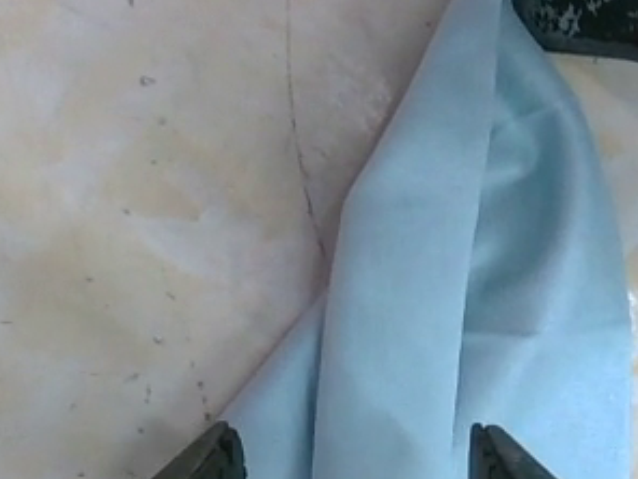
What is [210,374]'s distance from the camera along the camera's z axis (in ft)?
0.586

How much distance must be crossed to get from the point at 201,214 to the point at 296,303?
1.08 inches

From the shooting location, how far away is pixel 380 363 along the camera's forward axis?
16.9cm

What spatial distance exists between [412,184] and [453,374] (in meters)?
0.040

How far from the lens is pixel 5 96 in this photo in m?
0.179

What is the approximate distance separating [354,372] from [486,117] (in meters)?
0.058

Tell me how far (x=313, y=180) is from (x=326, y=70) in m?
0.024

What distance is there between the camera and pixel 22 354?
175 mm

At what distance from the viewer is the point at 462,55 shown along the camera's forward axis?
0.575 ft

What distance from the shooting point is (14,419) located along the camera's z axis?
174 millimetres

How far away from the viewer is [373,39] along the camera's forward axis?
18.7cm

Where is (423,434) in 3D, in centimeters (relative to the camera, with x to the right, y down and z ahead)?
(2.2, 4.0, 16.9)

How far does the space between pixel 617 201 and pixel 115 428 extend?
121 millimetres

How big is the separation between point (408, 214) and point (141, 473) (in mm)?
78

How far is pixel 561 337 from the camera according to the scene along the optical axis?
0.178m

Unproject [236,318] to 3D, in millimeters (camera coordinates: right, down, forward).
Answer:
(-18, 17, 180)

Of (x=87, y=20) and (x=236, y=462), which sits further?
(x=87, y=20)

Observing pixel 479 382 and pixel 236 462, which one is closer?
pixel 236 462

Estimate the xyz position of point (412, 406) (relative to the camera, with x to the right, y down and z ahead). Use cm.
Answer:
(1.9, 3.4, 16.9)

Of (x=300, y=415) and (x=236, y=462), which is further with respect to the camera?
(x=300, y=415)

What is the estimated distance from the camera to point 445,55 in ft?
0.577
